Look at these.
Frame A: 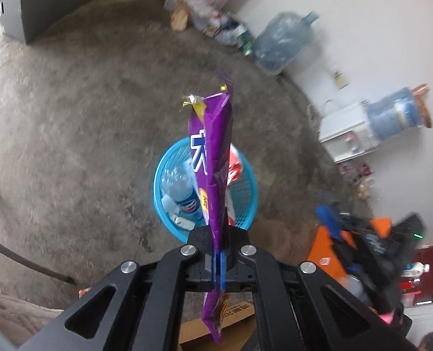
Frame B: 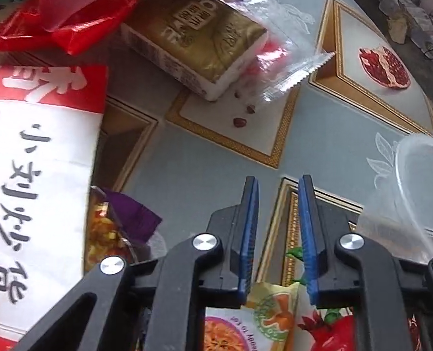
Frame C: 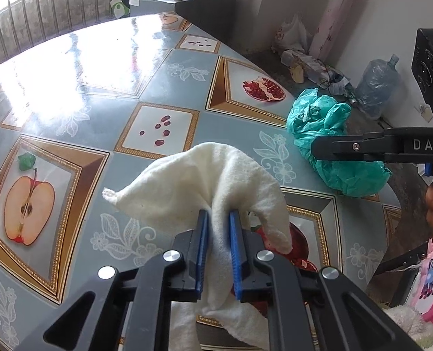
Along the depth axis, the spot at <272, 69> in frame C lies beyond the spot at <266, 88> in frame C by 37 in.
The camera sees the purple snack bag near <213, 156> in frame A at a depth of 3 in.
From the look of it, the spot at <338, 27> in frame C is 41 in from the camera.
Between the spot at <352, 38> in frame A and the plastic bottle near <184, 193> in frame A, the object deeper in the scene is the spot at <352, 38> in frame A.
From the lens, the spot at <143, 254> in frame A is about 20 in away.
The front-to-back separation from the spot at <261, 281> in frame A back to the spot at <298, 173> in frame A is 34 in.
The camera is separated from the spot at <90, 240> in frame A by 17 in.
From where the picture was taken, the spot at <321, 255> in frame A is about 31 in away.
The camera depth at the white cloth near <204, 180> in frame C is 6 in.
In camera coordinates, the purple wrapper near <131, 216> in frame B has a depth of 5 in.
